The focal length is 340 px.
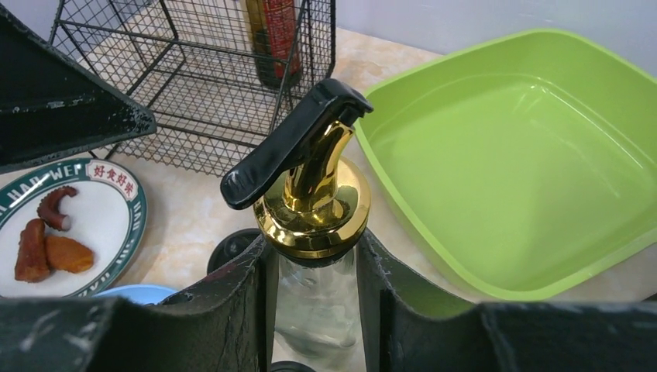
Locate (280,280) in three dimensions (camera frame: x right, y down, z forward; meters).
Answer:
(-0.019, 0.035, 0.129)

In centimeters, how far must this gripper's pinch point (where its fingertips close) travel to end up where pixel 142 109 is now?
12.8

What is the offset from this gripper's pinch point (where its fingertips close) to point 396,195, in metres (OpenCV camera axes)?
(0.067, -0.014, 0.163)

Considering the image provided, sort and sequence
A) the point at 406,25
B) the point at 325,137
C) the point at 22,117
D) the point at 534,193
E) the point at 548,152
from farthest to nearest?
the point at 406,25 → the point at 548,152 → the point at 534,193 → the point at 22,117 → the point at 325,137

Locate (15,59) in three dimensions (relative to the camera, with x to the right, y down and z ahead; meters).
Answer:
(-0.132, -0.055, 0.140)

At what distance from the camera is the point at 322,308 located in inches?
5.65

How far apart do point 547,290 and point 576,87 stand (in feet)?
1.11

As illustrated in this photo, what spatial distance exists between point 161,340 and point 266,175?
1.83 inches

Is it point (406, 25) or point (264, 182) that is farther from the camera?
point (406, 25)

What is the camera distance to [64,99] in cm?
15.7

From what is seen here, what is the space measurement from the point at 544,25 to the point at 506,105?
11.7cm

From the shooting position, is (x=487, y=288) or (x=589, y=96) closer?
(x=487, y=288)

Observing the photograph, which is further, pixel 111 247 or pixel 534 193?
pixel 534 193

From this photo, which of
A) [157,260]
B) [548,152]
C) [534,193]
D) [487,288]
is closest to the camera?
[487,288]

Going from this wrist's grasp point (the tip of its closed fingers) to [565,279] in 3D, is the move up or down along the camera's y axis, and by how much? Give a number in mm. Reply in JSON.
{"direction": "down", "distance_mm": 52}

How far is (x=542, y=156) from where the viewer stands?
16.90 inches

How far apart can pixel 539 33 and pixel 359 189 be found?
0.48 m

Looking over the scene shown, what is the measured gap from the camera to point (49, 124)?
15.5 cm

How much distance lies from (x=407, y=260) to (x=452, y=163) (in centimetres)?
14.7

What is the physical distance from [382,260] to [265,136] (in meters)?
0.38

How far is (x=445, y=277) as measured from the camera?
34.6 centimetres

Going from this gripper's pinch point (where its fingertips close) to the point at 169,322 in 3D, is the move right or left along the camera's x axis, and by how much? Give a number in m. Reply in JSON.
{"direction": "left", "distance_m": 0.016}

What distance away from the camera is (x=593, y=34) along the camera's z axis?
44.0 centimetres

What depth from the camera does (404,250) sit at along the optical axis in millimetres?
366

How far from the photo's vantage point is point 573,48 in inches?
17.32

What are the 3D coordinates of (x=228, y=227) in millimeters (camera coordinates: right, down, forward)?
(-115, 45, 385)

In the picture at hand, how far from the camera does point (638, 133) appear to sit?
413 mm
